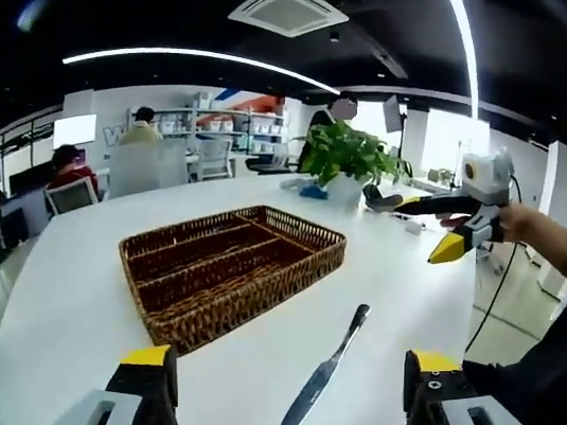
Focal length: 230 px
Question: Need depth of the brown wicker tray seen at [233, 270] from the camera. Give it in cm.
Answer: Around 32.2 centimeters.

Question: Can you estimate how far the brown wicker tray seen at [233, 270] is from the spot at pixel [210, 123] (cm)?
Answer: approx 483.7 centimeters

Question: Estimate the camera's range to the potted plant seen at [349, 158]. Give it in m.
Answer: I'd say 0.734 meters.

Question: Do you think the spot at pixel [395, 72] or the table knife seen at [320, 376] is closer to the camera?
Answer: The table knife seen at [320, 376], by the look of it.

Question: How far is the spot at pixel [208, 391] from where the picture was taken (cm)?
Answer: I'd estimate 14.7 centimeters.

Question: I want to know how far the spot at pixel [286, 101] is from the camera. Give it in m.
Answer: It's 5.618 meters away.

